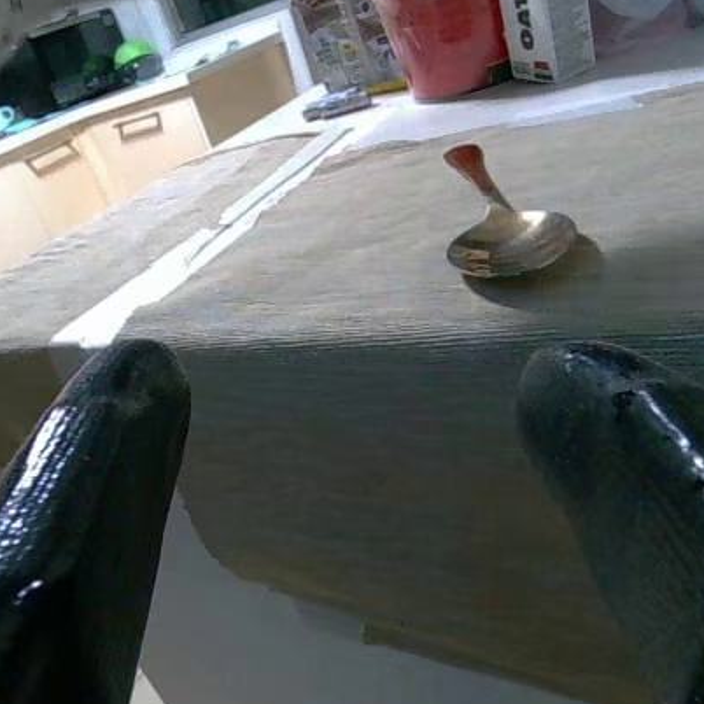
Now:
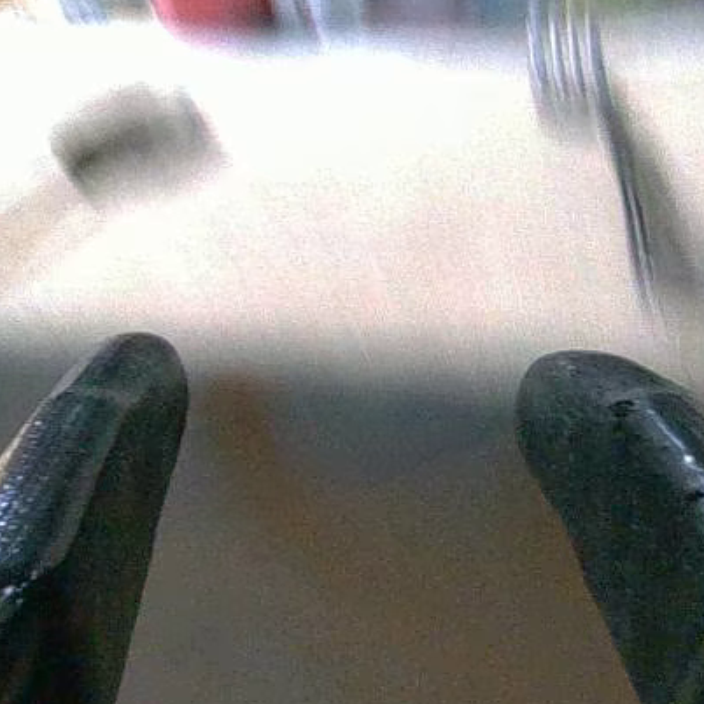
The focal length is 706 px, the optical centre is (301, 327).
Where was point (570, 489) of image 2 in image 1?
on the gripper
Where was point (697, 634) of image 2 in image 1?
on the gripper
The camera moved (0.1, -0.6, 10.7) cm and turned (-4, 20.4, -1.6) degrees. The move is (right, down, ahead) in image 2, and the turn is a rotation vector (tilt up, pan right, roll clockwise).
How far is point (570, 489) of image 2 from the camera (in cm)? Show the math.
In image 1: it moves with the camera, so can't triangulate
Estimated depth ≈ 8.7 cm
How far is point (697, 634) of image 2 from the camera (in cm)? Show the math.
In image 1: it moves with the camera, so can't triangulate
Estimated depth ≈ 6.3 cm
